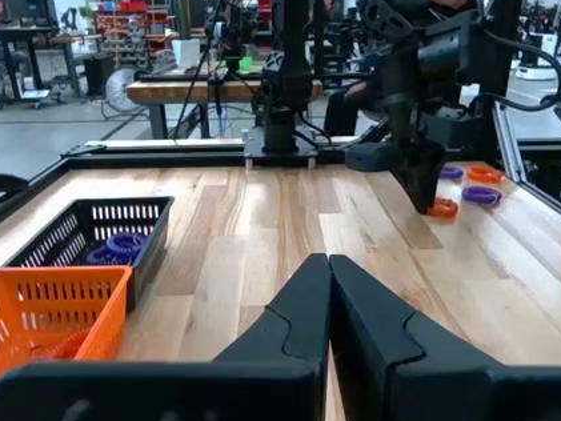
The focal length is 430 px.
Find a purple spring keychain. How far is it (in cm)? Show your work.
Position in the image: (483, 196)
Endpoints: (463, 196), (500, 196)
Size in the image = 500 - 463 = 37 px
Real size ≈ 4.9 cm
Depth = focal length * real size / size in the image = 430 * 4.9 / 37 = 56.9 cm
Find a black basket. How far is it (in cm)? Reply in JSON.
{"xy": [95, 219], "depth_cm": 48.7}
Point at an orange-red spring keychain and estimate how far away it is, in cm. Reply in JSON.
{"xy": [444, 209], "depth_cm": 55.8}
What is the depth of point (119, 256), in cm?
45.0
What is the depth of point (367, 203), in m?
0.60
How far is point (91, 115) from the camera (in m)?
3.76
